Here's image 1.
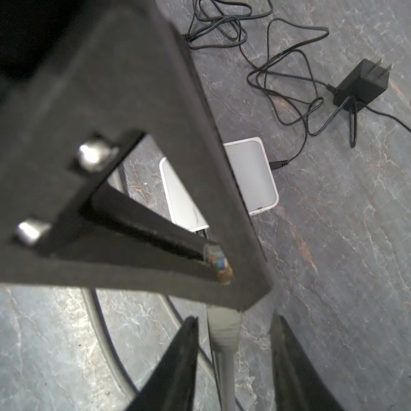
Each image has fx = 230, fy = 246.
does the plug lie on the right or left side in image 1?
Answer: right
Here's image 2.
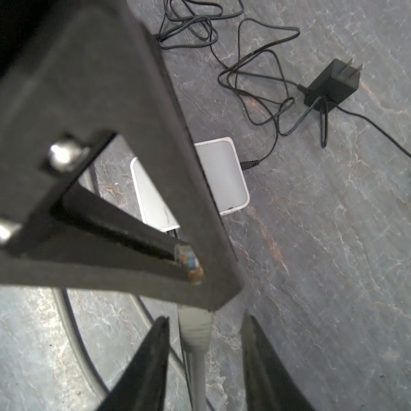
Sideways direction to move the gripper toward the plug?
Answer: right
